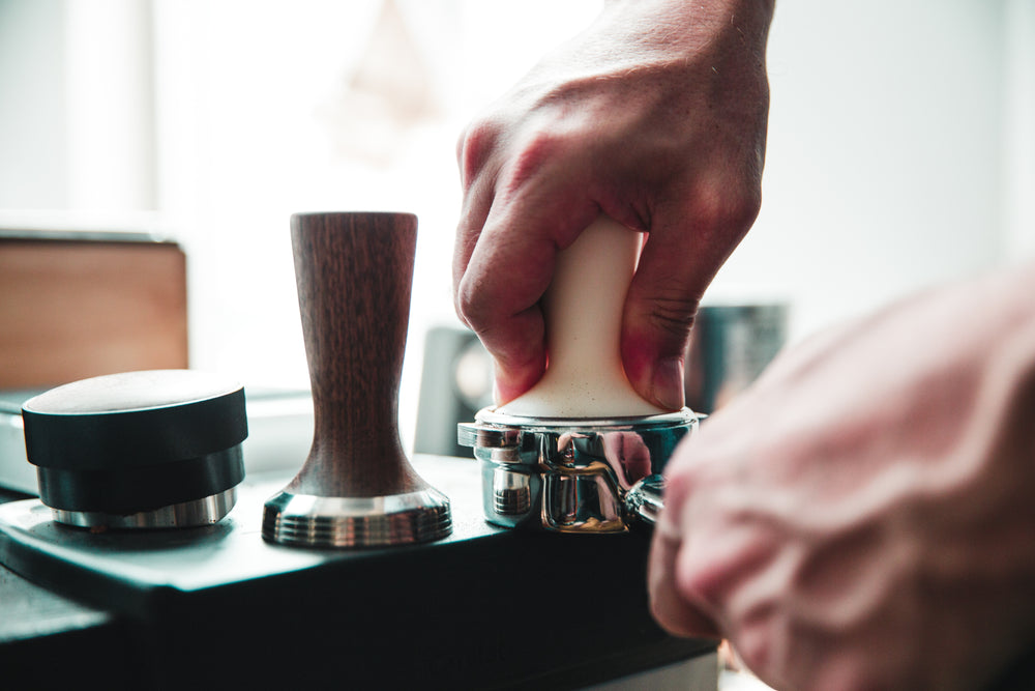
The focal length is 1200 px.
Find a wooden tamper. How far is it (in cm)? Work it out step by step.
Position in the image: (355, 390)
Edges: (352, 216), (358, 545)
Size in the image = sqrt((358 - 352)**2 + (545 - 216)**2) = 329 px
Actual size ~ 10.0 cm
Depth = focal length * actual size / size in the image = 1200 * 10.0 / 329 = 36.5 cm
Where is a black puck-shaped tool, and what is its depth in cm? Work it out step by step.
Position in the image: (138, 449)
Edges: (26, 453), (243, 440)
Size in the image = sqrt((243 - 26)**2 + (453 - 440)**2) = 217 px
Actual size ~ 6.5 cm
Depth = focal length * actual size / size in the image = 1200 * 6.5 / 217 = 35.9 cm
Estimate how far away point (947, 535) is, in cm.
23.2
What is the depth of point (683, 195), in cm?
41.3
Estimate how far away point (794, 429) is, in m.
0.251
